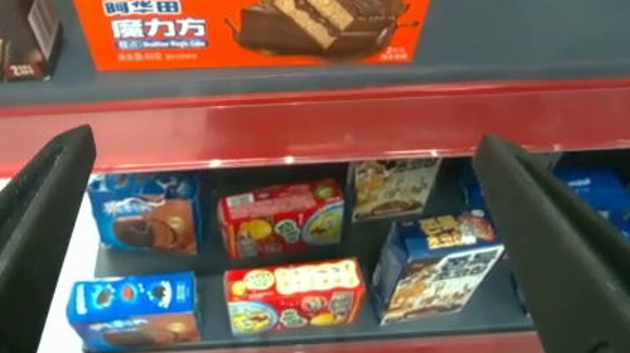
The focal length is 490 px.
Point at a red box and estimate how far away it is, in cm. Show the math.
Location: (291, 296)
Edge pixels: (228, 303), (365, 289)
Size in the image = sqrt((365 - 228)^2 + (303 - 289)^2) = 138 px
Real size ≈ 15.2 cm
Depth = focal length * real size / size in the image = 490 * 15.2 / 138 = 54.0 cm
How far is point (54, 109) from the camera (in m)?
0.259
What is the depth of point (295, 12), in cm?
23.8
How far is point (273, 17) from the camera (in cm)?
24.0
